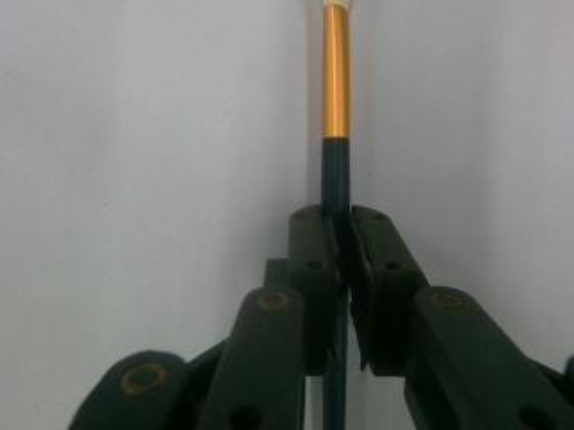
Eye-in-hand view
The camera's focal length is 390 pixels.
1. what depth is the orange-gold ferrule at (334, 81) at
Around 9.0 centimetres.
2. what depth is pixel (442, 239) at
Around 11.4 centimetres.
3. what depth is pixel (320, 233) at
Around 8.3 centimetres.
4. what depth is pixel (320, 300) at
Around 7.3 centimetres.
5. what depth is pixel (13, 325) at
Around 10.7 centimetres.
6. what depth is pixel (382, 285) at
Around 7.1 centimetres.
